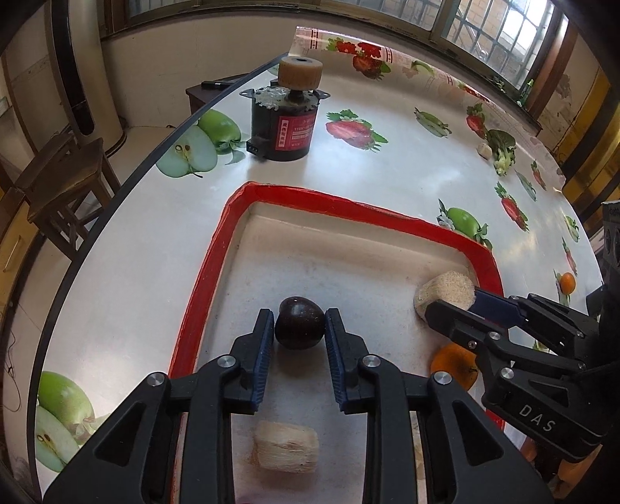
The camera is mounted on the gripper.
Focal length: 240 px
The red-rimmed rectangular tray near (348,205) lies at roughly 15.1 centimeters from the camera.
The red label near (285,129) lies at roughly 17.6 centimeters from the camera.
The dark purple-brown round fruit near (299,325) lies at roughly 11.3 centimeters from the camera.
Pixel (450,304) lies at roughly 11.7 centimeters from the camera.
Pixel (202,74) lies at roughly 102.1 centimeters from the camera.
